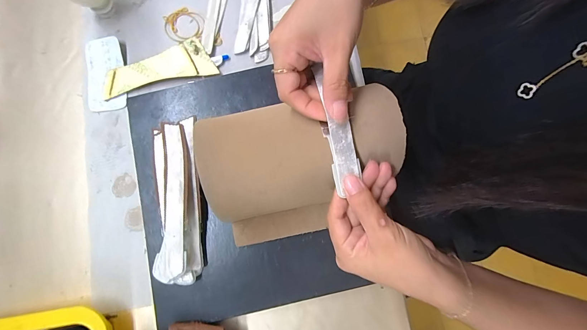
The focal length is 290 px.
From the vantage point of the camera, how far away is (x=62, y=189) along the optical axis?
0.38 metres

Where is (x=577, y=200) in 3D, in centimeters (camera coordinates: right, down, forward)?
(15.6, 1.9, 15.8)

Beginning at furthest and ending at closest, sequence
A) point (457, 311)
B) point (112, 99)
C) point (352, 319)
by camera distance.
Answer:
point (112, 99) → point (352, 319) → point (457, 311)

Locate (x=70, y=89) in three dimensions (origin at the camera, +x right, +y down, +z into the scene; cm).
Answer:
(-31.4, -10.6, 40.3)

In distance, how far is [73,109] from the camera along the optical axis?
15.69 inches

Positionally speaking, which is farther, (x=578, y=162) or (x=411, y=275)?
(x=411, y=275)

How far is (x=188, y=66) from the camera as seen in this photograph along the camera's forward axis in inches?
15.66

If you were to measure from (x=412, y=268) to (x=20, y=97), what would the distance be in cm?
53.9

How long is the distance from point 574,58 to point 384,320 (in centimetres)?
32.5

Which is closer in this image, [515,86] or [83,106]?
[515,86]

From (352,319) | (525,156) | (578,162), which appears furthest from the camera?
(352,319)

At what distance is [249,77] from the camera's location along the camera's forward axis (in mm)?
386

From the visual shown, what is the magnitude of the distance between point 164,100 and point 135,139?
2.44 inches

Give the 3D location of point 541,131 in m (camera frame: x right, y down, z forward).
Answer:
(0.155, -0.021, 0.178)

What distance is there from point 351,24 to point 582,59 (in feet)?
0.45

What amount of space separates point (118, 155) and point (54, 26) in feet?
0.73

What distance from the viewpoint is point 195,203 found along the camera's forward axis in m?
0.34

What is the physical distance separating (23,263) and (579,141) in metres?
0.56

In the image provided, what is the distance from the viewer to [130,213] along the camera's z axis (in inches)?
14.83

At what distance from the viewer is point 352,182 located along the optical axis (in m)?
0.24

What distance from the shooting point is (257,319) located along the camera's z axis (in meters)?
0.36

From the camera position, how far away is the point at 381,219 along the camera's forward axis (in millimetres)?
227

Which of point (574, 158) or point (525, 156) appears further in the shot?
point (525, 156)
